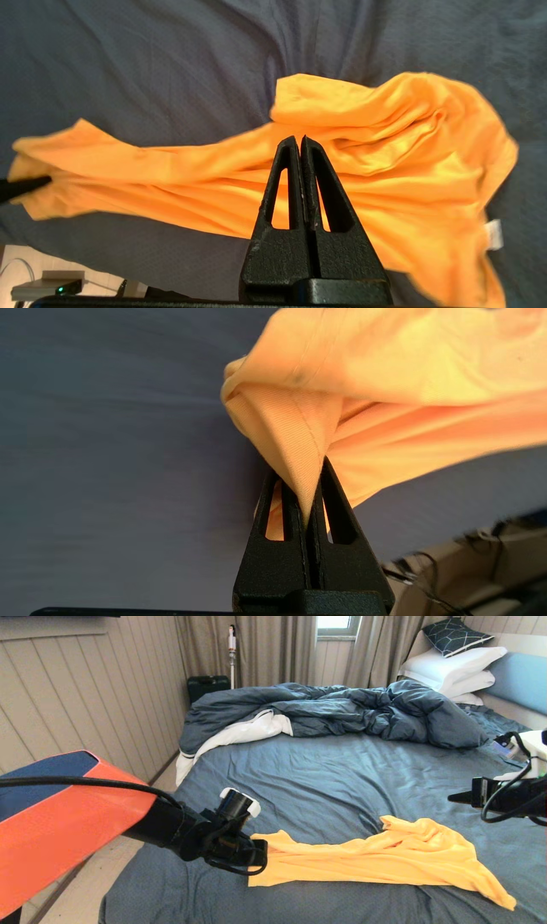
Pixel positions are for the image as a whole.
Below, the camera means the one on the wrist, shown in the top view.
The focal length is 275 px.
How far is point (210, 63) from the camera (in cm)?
35.0
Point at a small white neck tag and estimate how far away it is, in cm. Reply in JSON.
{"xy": [494, 234], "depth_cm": 25.4}
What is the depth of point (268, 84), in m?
0.331
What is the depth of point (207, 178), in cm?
32.1
